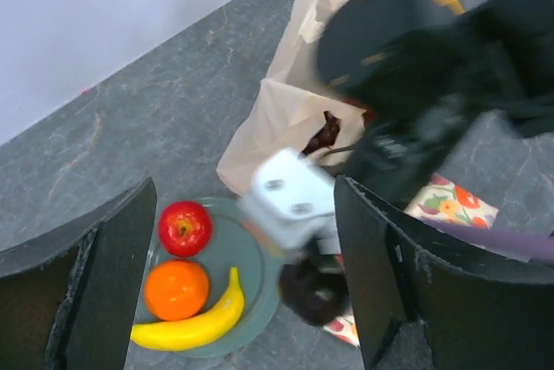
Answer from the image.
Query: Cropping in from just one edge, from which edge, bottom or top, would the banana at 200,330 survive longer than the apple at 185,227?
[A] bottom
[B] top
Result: [B]
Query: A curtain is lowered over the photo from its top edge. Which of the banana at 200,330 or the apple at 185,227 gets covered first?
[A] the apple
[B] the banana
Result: [A]
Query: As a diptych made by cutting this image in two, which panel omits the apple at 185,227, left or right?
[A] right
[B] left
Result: [A]
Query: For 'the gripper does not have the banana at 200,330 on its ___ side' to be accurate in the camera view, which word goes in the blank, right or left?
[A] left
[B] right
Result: [B]
